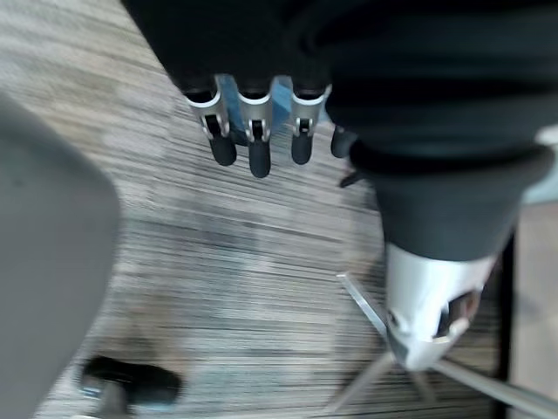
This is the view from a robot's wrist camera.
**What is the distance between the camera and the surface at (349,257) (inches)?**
It's 27.3 inches away.

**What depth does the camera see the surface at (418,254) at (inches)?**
I'd say 2.5 inches.

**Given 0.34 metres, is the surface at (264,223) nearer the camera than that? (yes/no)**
no

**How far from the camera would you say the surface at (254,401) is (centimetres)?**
Roughly 57.6 centimetres.

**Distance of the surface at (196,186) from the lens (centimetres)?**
Its depth is about 56.8 centimetres.

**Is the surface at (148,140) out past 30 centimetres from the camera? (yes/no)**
yes

